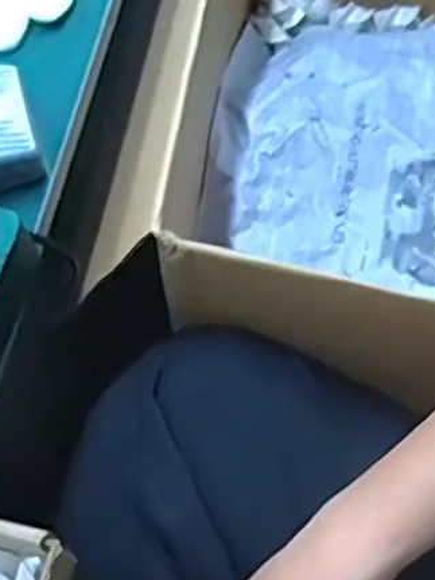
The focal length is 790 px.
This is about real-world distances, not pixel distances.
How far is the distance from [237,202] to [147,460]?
258 mm

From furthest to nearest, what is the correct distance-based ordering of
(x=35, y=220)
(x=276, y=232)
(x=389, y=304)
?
(x=276, y=232), (x=35, y=220), (x=389, y=304)

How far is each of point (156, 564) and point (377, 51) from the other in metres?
0.492

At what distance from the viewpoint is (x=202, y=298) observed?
1.625 ft

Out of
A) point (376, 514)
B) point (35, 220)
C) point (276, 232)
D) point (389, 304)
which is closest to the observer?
point (376, 514)

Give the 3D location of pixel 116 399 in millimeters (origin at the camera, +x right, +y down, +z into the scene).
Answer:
(-59, 65, 473)

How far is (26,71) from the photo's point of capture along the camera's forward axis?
0.540 metres

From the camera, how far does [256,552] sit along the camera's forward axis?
44.1 cm

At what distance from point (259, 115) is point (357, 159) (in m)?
0.092

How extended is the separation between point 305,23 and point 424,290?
12.67 inches

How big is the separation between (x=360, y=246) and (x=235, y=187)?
112 mm

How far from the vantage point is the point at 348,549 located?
0.359 metres

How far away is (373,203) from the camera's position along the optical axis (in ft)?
2.141

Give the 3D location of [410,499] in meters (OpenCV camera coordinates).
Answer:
(0.091, 0.100, 0.363)

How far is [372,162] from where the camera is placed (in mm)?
659

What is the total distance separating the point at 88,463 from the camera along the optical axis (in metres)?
0.465

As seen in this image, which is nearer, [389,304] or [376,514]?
[376,514]

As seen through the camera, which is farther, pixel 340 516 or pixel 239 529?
pixel 239 529

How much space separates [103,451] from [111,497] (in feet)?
0.088

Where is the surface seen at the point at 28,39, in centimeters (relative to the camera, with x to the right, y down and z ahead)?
(-12.3, -16.5, 54.9)

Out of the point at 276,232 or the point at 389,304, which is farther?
the point at 276,232

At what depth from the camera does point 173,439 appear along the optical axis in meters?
0.455

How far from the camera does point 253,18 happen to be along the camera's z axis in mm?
766
